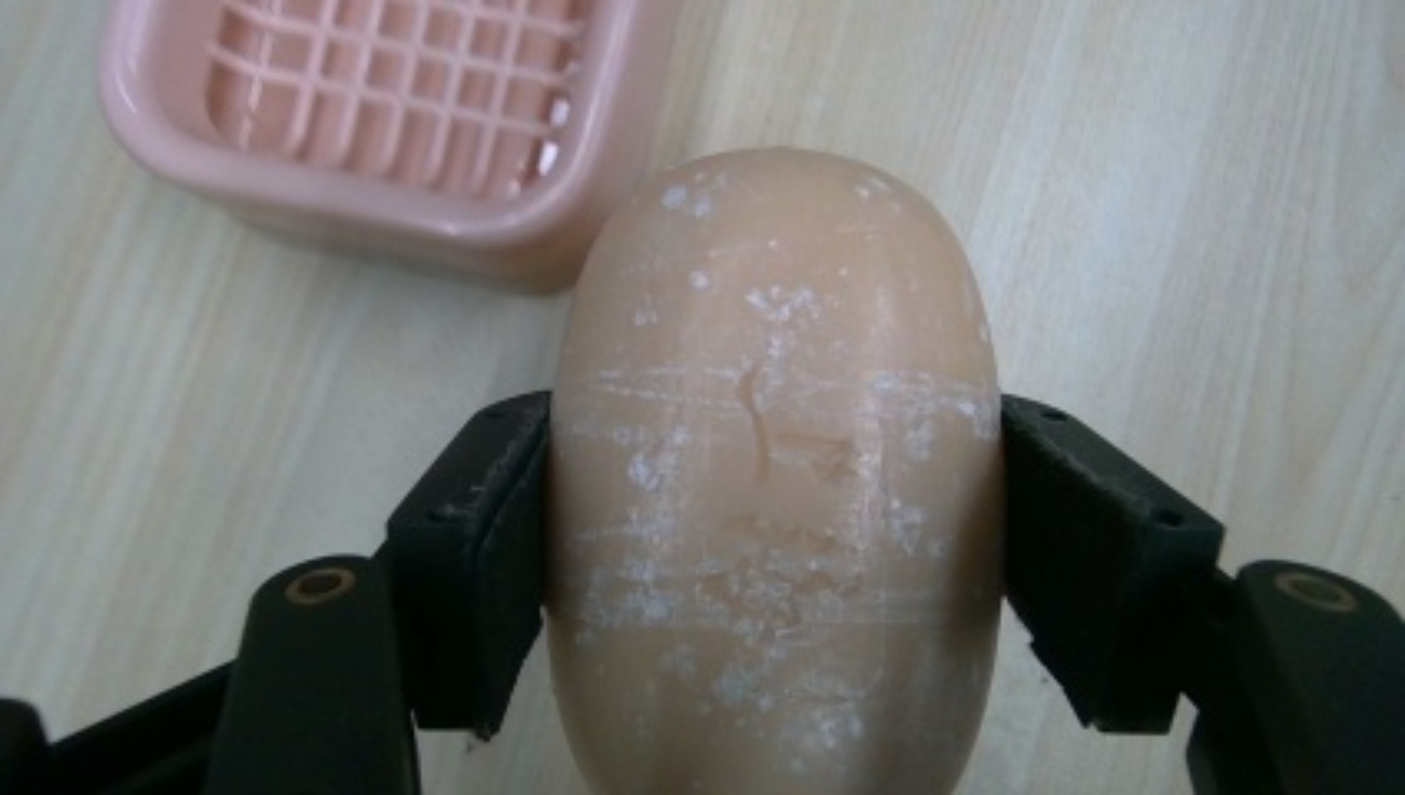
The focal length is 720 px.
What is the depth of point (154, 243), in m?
0.146
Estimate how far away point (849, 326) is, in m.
0.076
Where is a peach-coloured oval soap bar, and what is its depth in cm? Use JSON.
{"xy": [773, 568], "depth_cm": 7.2}
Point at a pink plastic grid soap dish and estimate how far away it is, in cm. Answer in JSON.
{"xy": [422, 127], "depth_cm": 11.2}
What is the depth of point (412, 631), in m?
0.068
